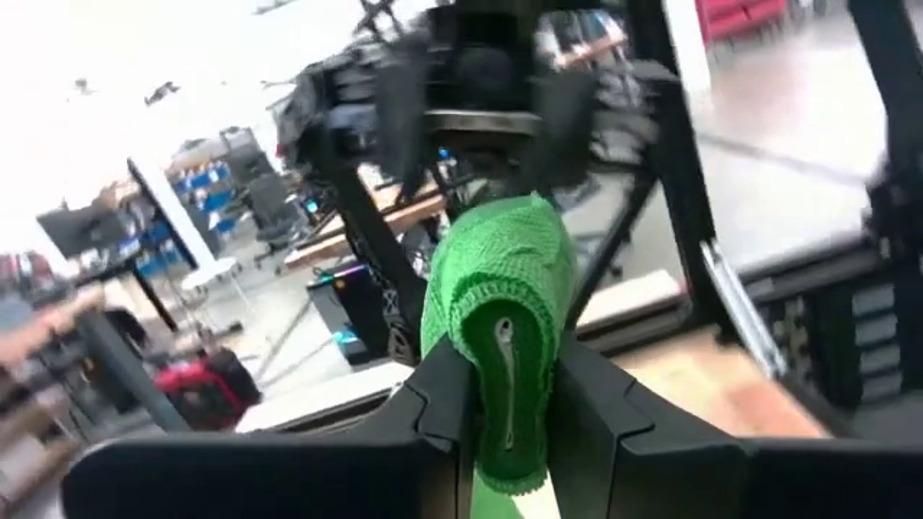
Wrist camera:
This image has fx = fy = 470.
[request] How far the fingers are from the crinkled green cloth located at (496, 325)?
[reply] 1 inch.
